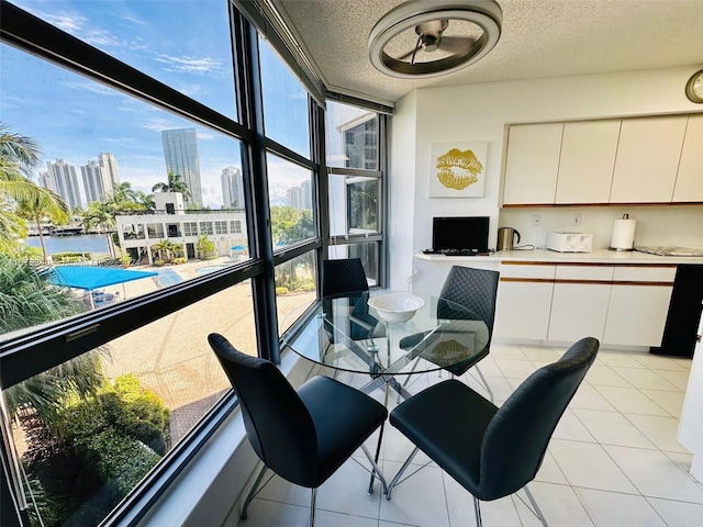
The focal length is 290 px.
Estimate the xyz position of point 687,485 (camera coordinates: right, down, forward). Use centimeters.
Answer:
(166, 110, 142)

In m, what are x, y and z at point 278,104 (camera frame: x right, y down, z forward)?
(-0.51, -1.10, 1.99)

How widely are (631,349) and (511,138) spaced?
2.33m

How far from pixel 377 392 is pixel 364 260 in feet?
5.40

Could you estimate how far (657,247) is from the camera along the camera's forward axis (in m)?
2.86

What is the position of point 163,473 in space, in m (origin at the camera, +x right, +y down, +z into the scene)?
(-0.73, 0.81, 1.11)

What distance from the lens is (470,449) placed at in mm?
1101

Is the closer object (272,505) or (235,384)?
(235,384)

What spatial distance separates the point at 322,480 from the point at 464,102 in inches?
124

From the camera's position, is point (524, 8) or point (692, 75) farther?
point (692, 75)

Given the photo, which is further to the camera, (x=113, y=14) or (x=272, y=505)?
(x=272, y=505)

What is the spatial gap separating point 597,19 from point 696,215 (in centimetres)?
233

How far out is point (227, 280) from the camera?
1384 millimetres

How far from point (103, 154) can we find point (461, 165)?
2785 mm

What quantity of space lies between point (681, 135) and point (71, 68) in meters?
4.12

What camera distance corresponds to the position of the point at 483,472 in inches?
37.4

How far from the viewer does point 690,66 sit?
2.42 metres

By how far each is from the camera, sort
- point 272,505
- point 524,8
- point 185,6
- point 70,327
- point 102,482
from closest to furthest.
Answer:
point 70,327 < point 102,482 < point 185,6 < point 272,505 < point 524,8

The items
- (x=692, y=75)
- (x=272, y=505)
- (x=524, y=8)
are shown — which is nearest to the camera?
(x=272, y=505)

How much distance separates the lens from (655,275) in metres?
2.50

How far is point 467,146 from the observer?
2811mm

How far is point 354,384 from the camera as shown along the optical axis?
227cm

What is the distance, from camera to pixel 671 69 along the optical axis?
2.45 meters
